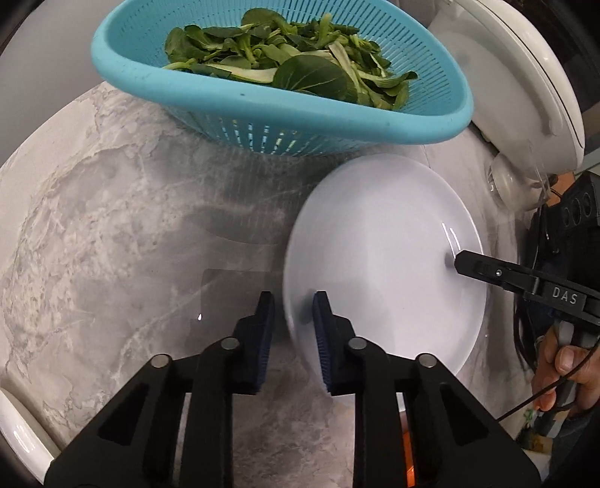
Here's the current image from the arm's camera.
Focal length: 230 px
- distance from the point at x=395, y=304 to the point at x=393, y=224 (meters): 0.05
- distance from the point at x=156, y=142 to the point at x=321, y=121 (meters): 0.11
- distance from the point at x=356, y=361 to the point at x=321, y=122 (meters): 0.08
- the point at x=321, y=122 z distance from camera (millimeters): 64
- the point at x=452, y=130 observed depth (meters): 0.08
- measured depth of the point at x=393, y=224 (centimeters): 14
